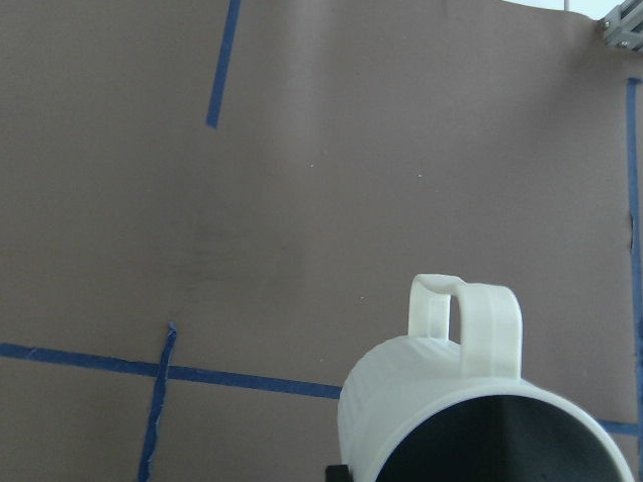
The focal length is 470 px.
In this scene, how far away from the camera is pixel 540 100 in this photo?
45.4 cm

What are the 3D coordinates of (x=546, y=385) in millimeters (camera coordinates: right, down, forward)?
(189, 122, 394)

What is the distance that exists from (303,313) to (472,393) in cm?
24.1

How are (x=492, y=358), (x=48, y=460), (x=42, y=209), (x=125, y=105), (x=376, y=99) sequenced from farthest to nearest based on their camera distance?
1. (x=376, y=99)
2. (x=125, y=105)
3. (x=42, y=209)
4. (x=48, y=460)
5. (x=492, y=358)

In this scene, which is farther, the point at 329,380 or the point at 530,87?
the point at 530,87

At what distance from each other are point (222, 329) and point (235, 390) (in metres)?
0.047

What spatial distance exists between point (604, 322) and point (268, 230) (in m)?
0.305

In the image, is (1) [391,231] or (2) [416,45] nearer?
(1) [391,231]

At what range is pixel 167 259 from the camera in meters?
0.377

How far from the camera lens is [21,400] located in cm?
34.1

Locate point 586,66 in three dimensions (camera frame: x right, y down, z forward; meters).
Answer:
(0.265, -0.175, 0.469)

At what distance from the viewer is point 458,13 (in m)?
0.464

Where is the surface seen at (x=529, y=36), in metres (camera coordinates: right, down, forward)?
(0.207, -0.204, 0.468)

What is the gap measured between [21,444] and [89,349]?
0.078 meters

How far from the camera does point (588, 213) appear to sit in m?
0.434

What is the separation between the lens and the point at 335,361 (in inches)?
14.82

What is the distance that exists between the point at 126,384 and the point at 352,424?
240 mm

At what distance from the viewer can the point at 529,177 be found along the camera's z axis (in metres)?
0.434

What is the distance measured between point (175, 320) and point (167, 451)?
3.76 inches

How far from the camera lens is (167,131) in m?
0.400

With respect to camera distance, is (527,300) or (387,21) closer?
(527,300)

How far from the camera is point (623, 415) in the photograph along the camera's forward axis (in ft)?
1.300

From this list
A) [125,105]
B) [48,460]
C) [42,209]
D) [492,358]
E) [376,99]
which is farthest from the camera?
[376,99]
